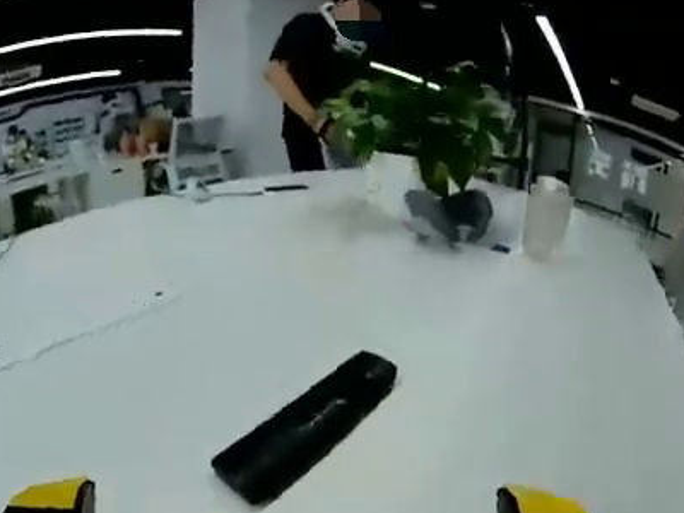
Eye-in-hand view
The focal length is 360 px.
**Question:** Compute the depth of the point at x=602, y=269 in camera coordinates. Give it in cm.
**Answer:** I'd say 59.6 cm.

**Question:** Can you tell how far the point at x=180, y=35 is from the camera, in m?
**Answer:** Estimated at 3.815 m.

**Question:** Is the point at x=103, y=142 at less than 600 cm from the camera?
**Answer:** Yep

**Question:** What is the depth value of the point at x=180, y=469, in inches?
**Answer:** Somewhere near 6.8 in.

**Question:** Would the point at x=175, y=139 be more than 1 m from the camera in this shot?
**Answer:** Yep

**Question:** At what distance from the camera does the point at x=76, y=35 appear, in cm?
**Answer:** Around 297.9 cm.

